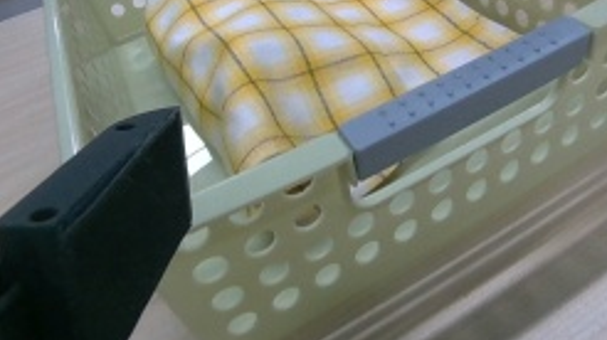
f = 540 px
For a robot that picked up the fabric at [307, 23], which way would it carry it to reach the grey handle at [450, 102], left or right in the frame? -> right
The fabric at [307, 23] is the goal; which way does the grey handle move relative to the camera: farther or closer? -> farther
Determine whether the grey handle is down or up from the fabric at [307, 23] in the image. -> down
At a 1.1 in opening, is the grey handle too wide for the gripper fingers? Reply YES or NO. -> NO
